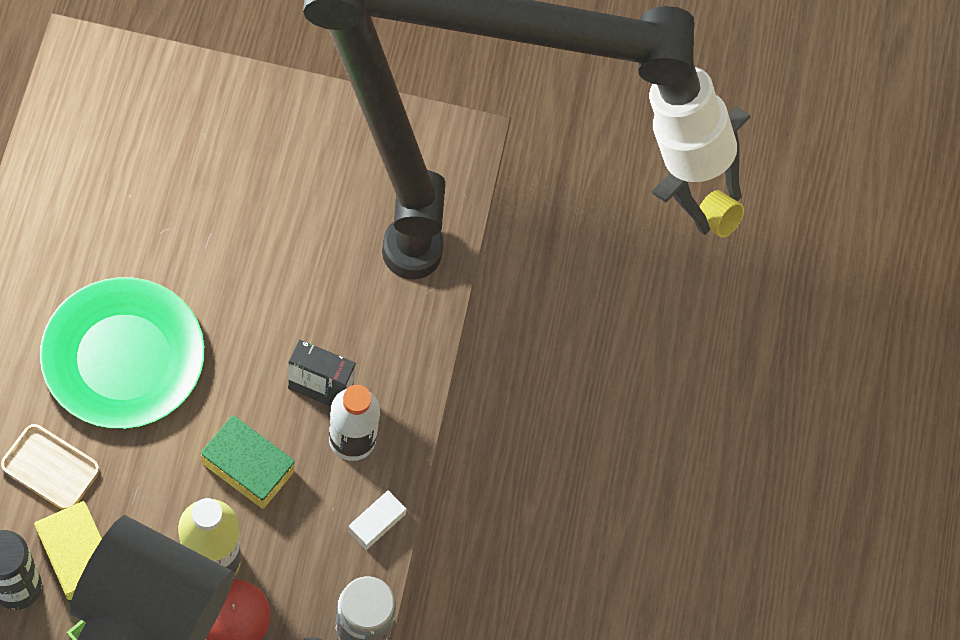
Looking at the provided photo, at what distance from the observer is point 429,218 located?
85.84 inches

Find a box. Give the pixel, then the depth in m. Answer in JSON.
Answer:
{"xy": [319, 373], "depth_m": 2.175}

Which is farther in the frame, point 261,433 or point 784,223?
point 784,223

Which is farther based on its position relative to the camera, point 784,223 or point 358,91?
point 784,223

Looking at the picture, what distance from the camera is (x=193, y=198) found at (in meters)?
2.339

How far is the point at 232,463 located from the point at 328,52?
1.293m

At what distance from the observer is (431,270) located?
2.318 meters

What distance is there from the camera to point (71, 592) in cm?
211.8

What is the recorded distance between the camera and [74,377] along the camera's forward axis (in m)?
2.232

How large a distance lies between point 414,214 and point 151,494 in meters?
0.429

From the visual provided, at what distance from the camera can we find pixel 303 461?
7.312ft

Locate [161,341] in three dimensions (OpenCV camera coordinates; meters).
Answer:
(-0.366, 0.025, 2.262)

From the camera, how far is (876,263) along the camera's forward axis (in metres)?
3.269

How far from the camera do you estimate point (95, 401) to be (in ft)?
7.292

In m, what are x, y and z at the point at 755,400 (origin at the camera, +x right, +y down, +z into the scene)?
(0.441, 0.129, 3.155)

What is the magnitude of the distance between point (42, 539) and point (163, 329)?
0.932 ft

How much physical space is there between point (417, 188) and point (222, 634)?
0.521m
